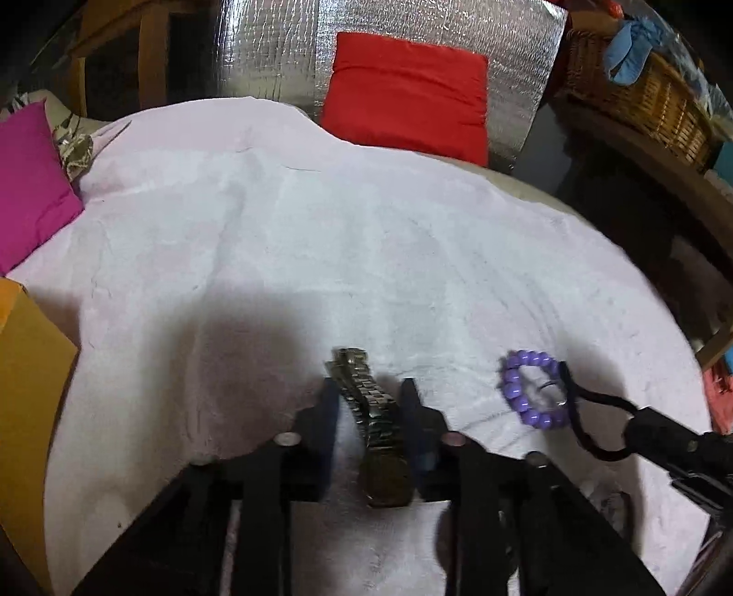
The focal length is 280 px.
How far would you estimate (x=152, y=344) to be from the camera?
129mm

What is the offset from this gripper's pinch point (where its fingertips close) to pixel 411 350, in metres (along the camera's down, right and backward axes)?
(-0.016, 0.025, -0.020)

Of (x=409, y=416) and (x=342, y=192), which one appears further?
(x=342, y=192)

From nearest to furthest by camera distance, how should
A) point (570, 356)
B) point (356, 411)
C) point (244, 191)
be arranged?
point (356, 411) → point (570, 356) → point (244, 191)

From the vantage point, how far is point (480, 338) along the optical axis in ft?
0.532

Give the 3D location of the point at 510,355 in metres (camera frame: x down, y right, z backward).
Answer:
(0.025, 0.088, -0.155)

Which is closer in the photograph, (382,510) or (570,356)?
(382,510)

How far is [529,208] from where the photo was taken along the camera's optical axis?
33.3cm

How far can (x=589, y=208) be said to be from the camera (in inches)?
26.66

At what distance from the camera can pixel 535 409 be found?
129 mm

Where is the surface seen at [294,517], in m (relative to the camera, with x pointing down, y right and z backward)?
(0.082, -0.029, -0.090)

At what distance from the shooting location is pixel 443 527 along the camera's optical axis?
0.092 meters

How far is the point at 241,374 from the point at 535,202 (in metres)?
0.521

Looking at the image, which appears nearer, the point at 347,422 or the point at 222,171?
the point at 347,422

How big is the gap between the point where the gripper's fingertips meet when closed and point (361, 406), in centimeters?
1.4

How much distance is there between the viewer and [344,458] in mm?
109

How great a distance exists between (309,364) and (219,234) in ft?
0.462

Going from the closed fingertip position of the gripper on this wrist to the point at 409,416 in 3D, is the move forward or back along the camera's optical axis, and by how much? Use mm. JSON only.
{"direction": "back", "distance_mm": 36}

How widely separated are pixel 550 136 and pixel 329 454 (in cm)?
103.9

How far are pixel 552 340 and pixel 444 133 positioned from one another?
0.543m

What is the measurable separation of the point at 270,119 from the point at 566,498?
0.491 m

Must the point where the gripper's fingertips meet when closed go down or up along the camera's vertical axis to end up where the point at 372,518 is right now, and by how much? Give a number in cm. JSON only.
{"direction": "down", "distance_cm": 4.9}

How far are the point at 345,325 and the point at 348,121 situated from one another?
53.3cm

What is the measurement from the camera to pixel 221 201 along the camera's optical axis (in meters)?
0.237

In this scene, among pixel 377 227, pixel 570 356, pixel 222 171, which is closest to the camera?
pixel 570 356

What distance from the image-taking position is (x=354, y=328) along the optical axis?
155 mm

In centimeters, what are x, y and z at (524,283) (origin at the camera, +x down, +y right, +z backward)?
(-2.6, 13.2, -20.7)
